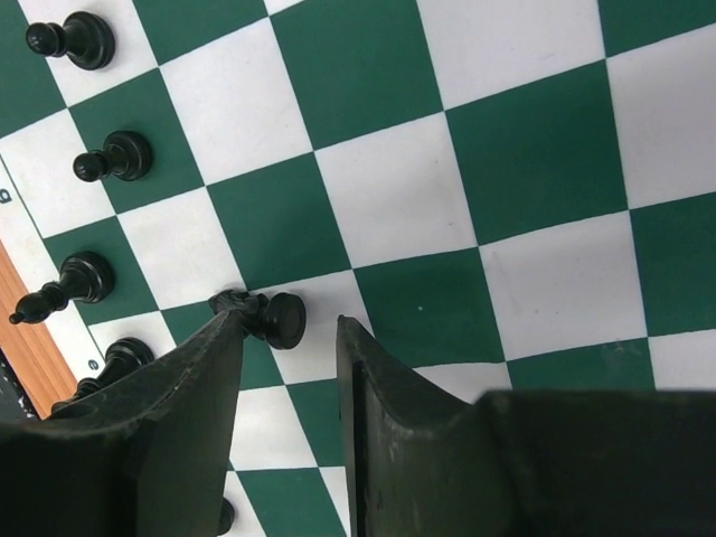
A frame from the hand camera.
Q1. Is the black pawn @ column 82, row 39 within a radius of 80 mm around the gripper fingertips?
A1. No.

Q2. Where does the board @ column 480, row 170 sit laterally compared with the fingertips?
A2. About 51 mm to the right, I think.

